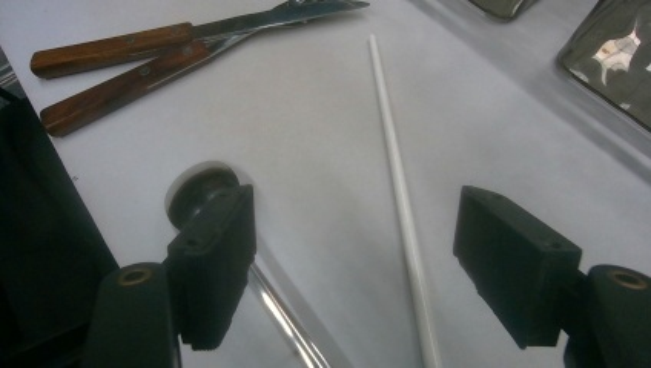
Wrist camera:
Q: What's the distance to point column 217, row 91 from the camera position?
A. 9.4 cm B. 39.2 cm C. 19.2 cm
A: C.
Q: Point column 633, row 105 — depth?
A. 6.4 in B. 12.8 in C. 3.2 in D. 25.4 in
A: A.
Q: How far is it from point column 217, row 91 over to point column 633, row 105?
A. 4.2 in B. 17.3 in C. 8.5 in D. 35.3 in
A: C.
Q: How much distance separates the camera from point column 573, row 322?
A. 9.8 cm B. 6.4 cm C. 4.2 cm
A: B.
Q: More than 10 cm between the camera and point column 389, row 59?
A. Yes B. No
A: A.
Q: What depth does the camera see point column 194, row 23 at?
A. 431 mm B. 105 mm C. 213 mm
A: C.
